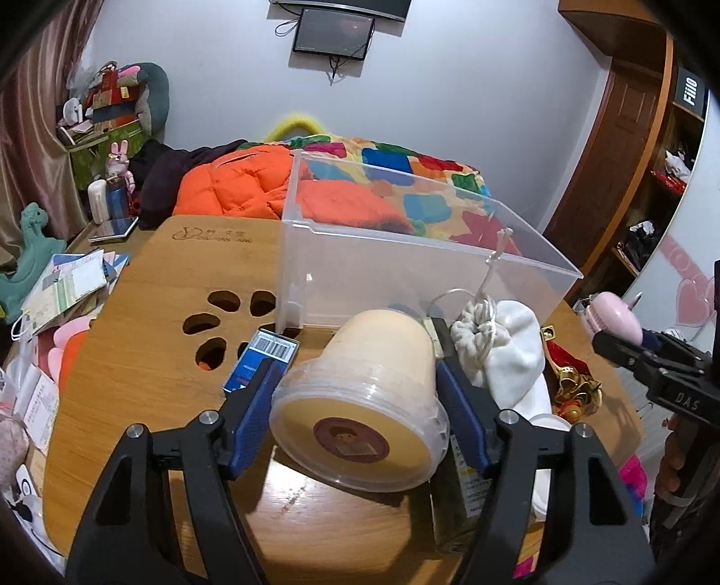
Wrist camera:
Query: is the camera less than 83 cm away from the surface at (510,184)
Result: no
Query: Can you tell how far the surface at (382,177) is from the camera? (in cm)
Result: 26.6 cm
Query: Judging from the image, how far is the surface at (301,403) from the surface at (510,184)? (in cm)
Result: 229.2 cm
